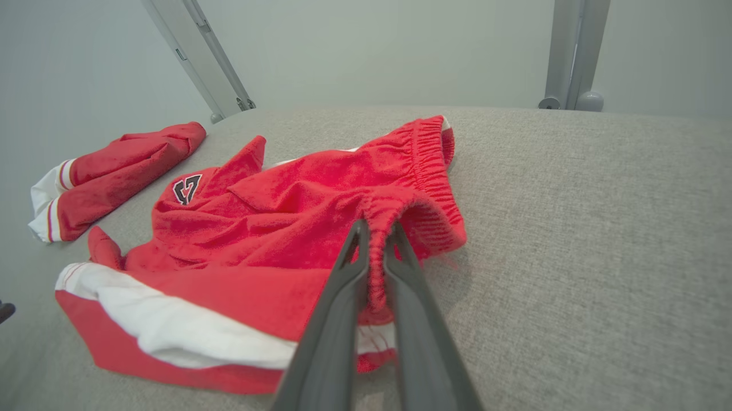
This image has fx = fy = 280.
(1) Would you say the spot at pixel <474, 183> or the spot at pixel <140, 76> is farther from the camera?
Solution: spot at pixel <140, 76>
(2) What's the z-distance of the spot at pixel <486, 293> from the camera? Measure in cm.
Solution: 13.6
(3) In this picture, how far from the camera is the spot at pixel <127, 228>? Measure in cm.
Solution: 30.0
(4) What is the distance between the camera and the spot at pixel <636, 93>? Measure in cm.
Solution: 43.3
